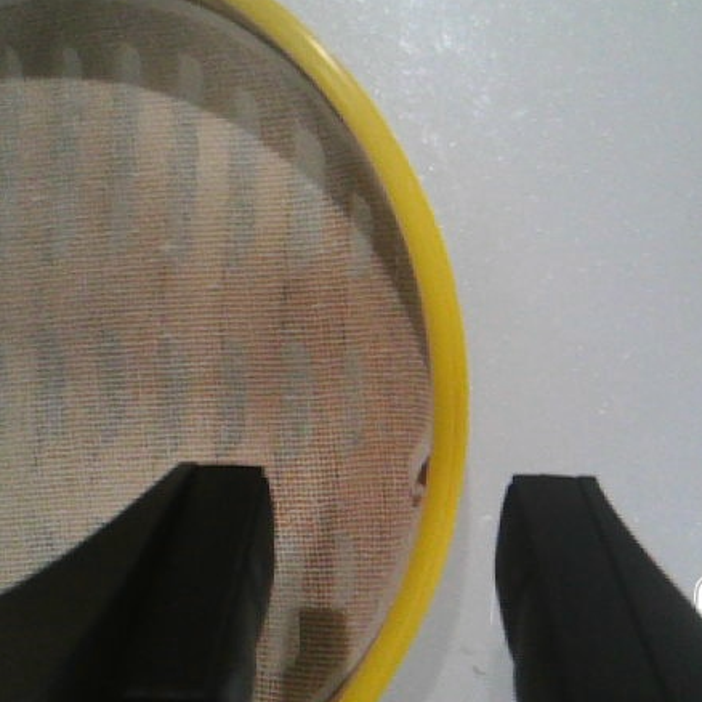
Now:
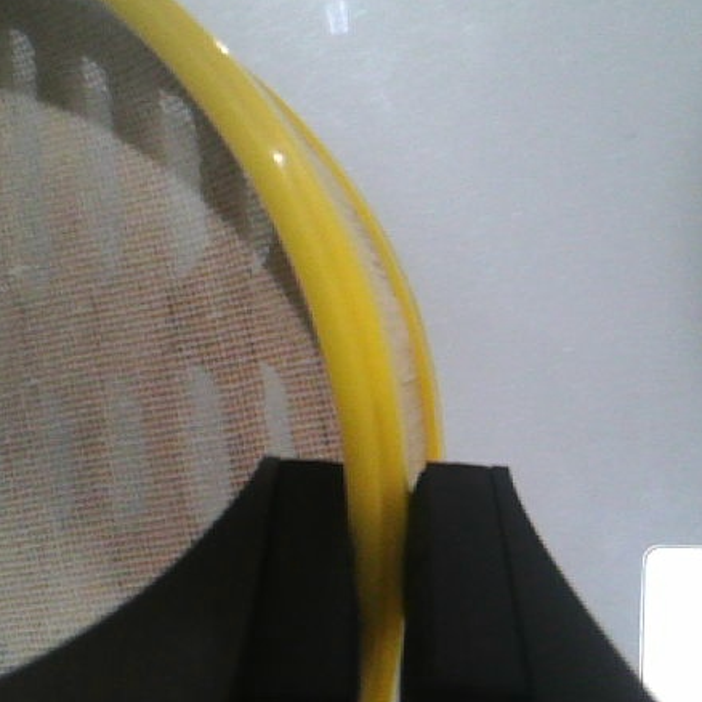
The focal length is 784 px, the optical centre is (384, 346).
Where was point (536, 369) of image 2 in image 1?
out of view
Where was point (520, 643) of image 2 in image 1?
on the gripper
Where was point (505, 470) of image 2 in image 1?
on the gripper
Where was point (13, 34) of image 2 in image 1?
moved
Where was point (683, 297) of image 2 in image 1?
out of view
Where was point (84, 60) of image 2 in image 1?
moved
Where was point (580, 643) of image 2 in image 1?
on the gripper
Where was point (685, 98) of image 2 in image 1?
out of view
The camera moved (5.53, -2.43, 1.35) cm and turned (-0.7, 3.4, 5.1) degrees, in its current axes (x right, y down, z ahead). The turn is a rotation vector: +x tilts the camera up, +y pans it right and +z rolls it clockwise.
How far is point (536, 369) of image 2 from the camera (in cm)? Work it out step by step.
Match in image 1: out of view, so can't triangulate
Depth by eye ≈ 21.5 cm
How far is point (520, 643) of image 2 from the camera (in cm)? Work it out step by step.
Match in image 1: it moves with the camera, so can't triangulate
Depth by eye ≈ 7.9 cm
